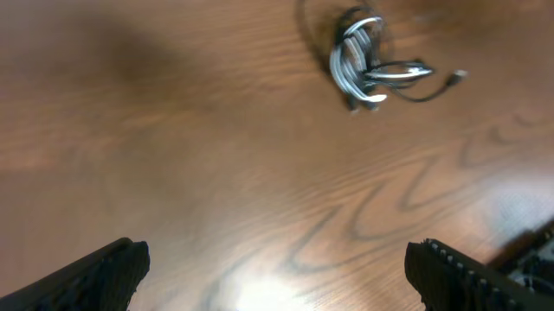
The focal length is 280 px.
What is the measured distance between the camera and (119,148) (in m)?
0.318

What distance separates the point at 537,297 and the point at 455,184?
0.454 meters

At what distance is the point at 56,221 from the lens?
0.954ft

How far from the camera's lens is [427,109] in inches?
17.96

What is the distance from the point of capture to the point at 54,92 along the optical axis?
1.008 ft

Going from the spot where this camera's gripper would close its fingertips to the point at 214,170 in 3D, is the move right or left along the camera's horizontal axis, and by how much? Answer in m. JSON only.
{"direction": "left", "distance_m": 0.079}

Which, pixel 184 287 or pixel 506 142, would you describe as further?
pixel 506 142

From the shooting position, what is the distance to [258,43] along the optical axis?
0.387 meters

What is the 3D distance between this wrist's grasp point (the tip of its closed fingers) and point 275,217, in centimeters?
26.7

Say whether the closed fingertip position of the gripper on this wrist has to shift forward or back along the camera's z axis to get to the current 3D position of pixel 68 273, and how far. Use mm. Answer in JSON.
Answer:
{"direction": "back", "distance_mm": 27}

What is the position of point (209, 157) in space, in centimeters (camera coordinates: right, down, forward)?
(-8.6, 0.2, 34.6)

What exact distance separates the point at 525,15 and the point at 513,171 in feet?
1.081

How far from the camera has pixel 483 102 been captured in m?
0.496

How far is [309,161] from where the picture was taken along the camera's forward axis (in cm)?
38.3

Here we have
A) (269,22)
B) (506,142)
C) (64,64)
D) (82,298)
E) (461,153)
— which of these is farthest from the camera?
(506,142)

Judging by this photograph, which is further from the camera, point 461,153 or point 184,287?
point 461,153

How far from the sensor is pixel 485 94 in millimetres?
500

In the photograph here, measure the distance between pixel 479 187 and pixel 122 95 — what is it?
0.549m

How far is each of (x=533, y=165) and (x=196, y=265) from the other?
603 millimetres

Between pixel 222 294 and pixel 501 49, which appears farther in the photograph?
pixel 501 49

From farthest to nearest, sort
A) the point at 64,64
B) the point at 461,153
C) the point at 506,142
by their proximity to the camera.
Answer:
1. the point at 506,142
2. the point at 461,153
3. the point at 64,64

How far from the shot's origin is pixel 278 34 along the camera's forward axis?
398mm

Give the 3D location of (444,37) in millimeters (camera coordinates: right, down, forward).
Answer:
(292, -209, 492)

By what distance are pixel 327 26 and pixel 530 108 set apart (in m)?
0.431

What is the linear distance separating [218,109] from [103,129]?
0.132 m

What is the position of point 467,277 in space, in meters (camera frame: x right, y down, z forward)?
(0.049, 0.031, 0.072)

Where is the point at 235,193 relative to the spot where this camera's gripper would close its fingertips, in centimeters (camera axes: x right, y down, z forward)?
(-5.4, 1.2, 25.3)
